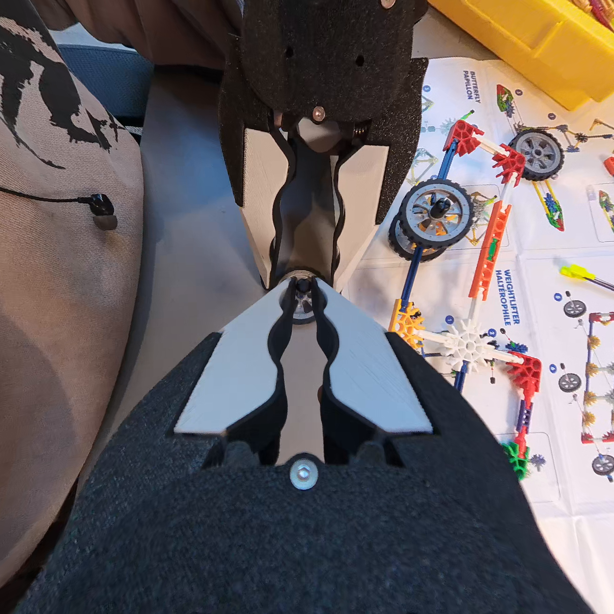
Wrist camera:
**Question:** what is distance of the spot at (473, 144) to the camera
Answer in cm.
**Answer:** About 18.6 centimeters.

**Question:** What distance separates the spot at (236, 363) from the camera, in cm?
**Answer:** About 8.2 centimeters.

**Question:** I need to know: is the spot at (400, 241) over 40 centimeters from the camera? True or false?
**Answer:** False.

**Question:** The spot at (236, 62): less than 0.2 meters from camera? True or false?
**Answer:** True.

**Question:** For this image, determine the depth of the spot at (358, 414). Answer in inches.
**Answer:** About 2.6 inches.

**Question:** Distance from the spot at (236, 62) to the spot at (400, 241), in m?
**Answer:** About 0.143 meters.

